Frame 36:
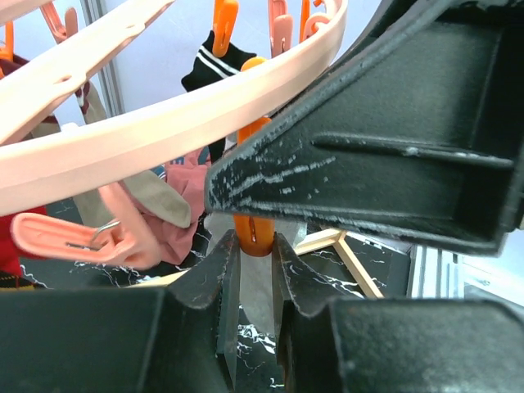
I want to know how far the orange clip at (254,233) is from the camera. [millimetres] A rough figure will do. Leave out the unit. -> 133
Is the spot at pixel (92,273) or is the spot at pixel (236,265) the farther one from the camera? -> spot at pixel (92,273)
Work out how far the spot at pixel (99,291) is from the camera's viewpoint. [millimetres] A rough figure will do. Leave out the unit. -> 34
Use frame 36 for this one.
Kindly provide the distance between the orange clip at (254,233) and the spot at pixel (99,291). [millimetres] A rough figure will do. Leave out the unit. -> 100
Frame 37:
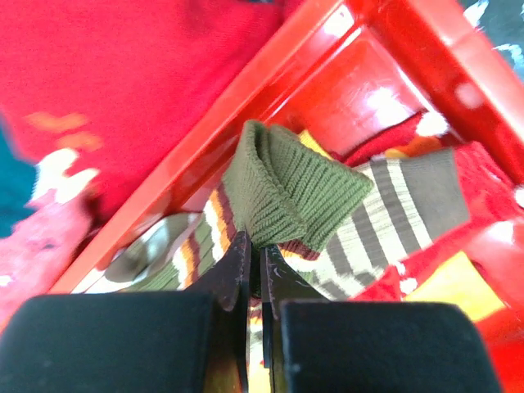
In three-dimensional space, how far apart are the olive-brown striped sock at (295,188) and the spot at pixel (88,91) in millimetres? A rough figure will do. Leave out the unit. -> 109
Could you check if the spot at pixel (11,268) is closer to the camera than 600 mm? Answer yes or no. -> Yes
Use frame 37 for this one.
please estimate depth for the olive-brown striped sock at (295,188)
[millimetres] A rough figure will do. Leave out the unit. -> 140
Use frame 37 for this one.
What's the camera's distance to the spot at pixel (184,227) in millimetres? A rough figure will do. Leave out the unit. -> 278
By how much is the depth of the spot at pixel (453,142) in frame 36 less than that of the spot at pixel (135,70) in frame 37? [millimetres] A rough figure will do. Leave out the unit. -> 67
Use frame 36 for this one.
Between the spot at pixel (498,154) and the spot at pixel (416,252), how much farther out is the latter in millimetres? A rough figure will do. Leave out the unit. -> 538
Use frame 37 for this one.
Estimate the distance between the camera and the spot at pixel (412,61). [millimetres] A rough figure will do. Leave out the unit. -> 188
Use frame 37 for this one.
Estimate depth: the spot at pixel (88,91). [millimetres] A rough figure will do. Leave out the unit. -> 152
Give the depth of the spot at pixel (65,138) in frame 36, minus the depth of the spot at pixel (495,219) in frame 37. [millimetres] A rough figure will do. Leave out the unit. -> -141
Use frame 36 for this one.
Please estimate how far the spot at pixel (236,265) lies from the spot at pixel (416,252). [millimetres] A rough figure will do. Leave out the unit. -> 593
